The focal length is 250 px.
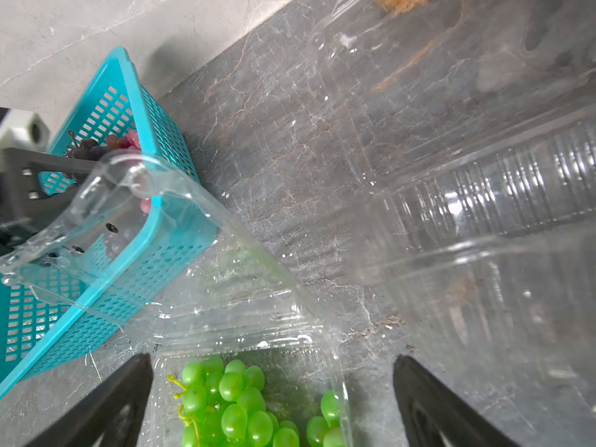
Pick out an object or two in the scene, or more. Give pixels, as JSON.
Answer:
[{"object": "clear container", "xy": [334, 371]}]

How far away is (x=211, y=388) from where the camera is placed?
20.2 centimetres

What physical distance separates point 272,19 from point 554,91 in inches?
11.58

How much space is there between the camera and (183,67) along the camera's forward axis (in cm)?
37.9

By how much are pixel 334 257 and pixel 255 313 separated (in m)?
0.093

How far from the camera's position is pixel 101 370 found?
1.081 ft

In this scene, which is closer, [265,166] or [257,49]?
[265,166]

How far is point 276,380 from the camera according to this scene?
0.220 m

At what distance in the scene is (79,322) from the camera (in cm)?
23.6

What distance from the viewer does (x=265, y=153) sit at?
28.0 cm

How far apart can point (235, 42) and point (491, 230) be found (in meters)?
0.366

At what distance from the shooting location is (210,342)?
0.848ft

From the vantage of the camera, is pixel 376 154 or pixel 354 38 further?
pixel 354 38

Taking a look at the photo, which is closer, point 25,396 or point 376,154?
point 376,154

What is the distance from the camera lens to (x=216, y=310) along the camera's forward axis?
26.4cm

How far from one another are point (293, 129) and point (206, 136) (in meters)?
0.135

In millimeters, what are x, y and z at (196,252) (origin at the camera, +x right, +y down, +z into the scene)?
(-118, 31, 277)

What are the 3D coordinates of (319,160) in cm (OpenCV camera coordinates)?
(2.0, -5.7, 24.7)
